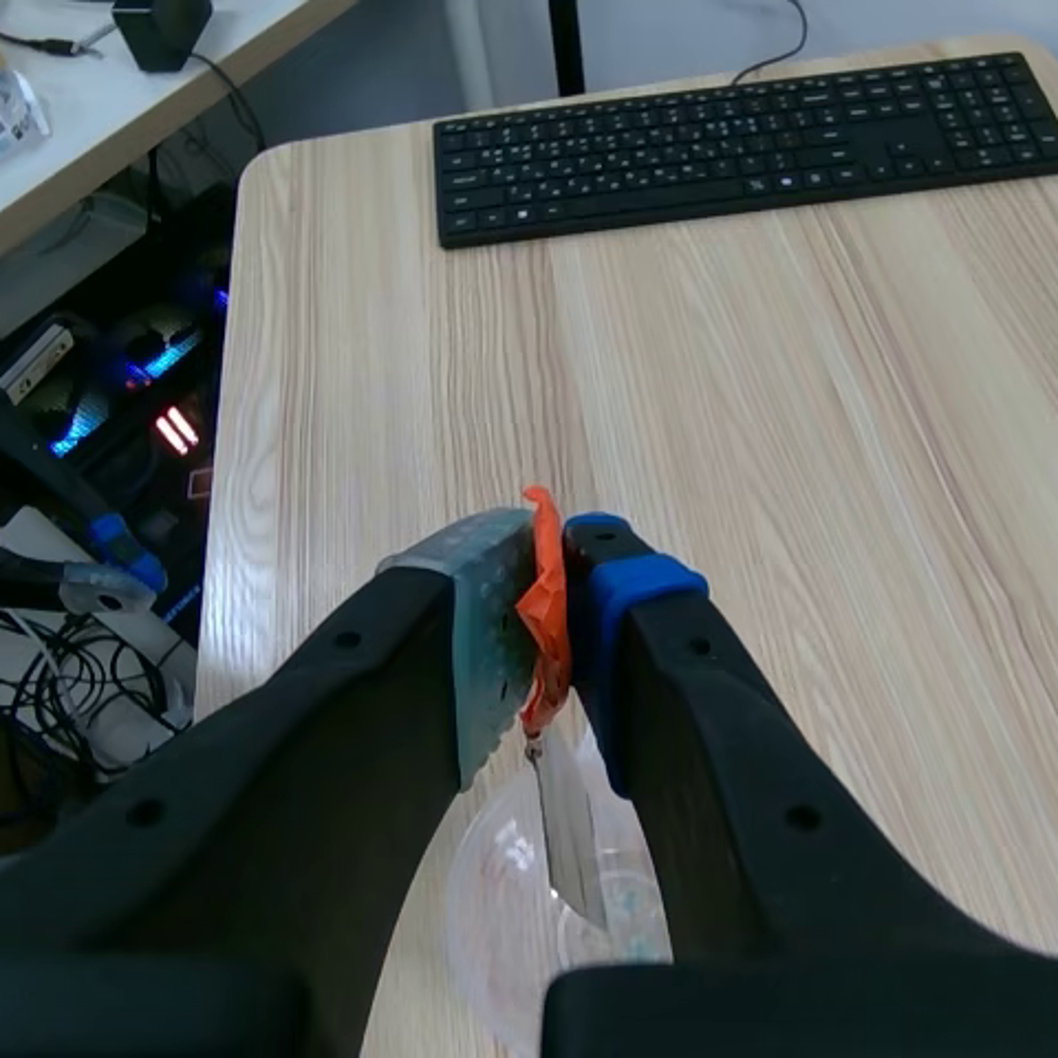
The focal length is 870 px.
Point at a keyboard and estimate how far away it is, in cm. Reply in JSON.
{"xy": [924, 126], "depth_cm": 57.6}
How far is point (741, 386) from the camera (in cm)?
48.0
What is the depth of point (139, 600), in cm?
29.9
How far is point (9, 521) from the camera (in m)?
0.318
